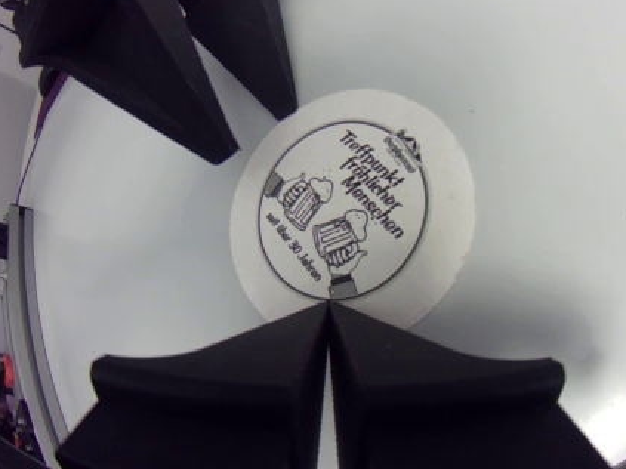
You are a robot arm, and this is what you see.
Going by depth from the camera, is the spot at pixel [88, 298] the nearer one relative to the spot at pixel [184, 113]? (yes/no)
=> no
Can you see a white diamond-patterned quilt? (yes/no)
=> no
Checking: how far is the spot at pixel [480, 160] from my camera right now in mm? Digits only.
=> 100
